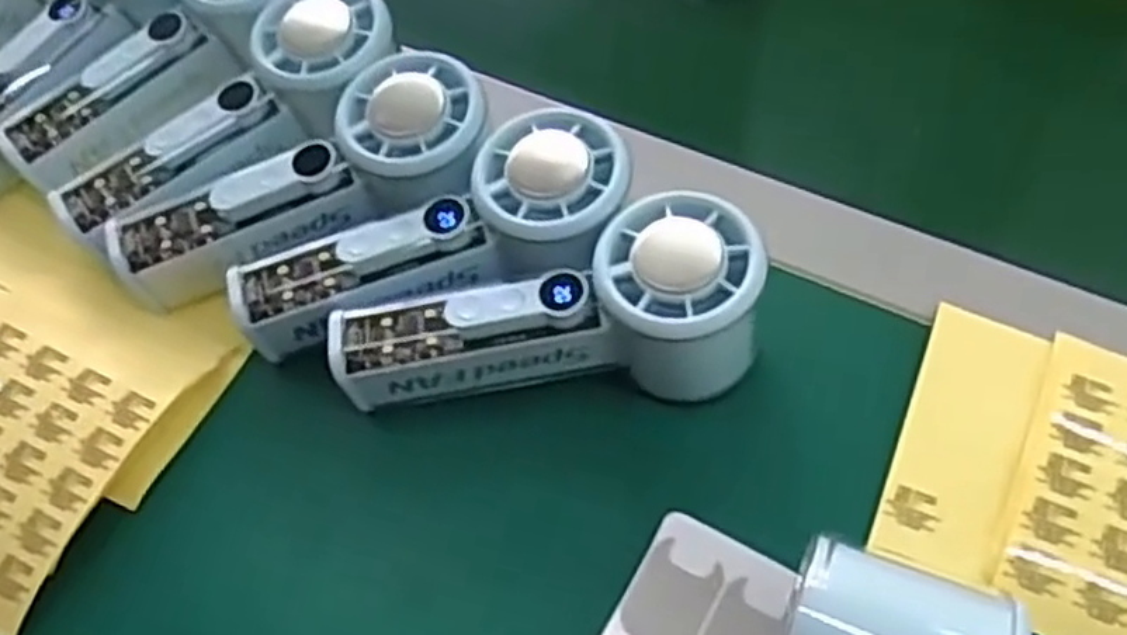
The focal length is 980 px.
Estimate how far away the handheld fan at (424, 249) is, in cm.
36.7
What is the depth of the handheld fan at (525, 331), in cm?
35.4
